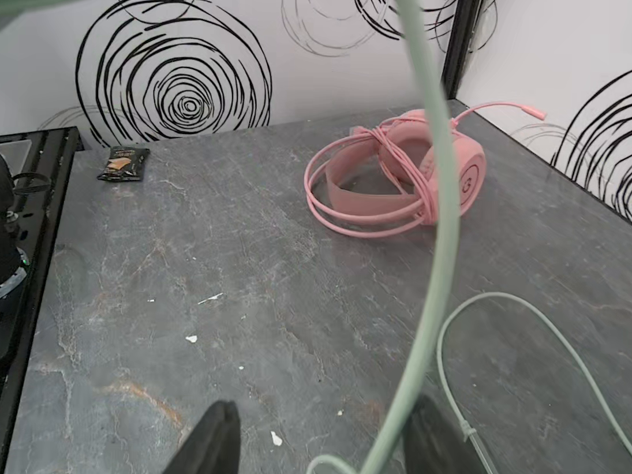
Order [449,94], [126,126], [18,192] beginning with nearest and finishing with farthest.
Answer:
[18,192], [126,126], [449,94]

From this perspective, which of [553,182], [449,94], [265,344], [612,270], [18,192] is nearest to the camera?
[265,344]

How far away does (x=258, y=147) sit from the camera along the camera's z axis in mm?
613

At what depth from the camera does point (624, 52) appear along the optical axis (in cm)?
51.9

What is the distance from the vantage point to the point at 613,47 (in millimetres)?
531

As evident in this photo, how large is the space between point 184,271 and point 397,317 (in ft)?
0.76

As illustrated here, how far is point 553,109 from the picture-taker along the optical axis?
25.02 inches

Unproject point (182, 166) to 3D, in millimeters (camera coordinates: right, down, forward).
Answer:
(-198, -99, 567)

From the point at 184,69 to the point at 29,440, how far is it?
518mm

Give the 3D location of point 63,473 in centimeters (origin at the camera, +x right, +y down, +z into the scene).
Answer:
(-18.0, 15.6, 29.7)

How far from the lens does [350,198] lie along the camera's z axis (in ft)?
1.50

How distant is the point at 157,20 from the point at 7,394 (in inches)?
19.54

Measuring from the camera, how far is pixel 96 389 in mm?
339

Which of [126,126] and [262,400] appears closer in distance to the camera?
[262,400]

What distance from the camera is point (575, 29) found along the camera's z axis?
0.57 meters

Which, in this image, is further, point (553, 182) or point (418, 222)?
point (553, 182)

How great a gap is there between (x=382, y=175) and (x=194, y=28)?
37.4 cm

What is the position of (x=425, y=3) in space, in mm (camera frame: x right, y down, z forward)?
(210, -421, 700)

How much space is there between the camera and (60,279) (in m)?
0.41

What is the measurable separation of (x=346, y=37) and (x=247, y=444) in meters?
0.63

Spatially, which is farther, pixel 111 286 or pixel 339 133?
pixel 339 133

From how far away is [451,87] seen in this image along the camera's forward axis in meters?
0.81

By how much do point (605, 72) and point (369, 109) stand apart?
40.4cm
